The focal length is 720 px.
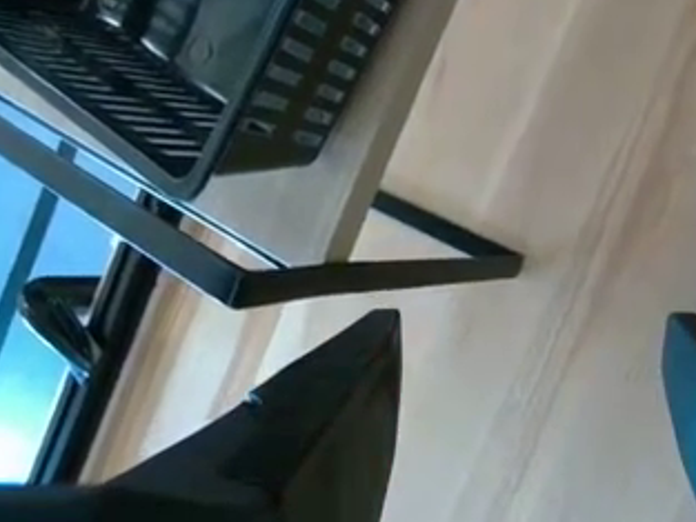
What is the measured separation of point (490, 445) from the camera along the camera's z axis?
1.113ft

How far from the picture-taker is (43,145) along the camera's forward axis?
23.7 cm

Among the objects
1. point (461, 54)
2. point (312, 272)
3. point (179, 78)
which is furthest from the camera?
point (461, 54)

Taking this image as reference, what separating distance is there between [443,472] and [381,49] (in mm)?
223

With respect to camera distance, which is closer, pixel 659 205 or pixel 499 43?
pixel 659 205

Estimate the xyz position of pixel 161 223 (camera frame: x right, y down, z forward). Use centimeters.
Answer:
(-4.9, -1.1, 20.7)

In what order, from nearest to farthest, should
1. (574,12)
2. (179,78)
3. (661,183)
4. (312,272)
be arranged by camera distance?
1. (312,272)
2. (179,78)
3. (661,183)
4. (574,12)

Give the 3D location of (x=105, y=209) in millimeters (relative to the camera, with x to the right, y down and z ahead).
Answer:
(-66, -15, 216)

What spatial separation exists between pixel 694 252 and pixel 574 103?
0.089m

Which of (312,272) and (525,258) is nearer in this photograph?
(312,272)

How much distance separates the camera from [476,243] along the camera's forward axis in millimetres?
345

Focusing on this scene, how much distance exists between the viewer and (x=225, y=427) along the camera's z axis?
0.237ft

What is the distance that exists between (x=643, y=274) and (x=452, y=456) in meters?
0.128

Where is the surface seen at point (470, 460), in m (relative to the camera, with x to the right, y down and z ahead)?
(0.060, 0.096, 0.345)

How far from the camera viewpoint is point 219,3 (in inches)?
10.11

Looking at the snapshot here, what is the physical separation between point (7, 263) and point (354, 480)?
7.020ft

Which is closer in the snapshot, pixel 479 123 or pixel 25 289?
pixel 479 123

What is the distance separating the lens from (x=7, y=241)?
80.64 inches

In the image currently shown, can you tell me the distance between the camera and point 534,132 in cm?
33.5

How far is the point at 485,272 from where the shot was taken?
0.305 metres

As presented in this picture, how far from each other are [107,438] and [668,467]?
0.342m

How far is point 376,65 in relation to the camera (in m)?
0.206

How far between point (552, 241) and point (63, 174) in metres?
0.204
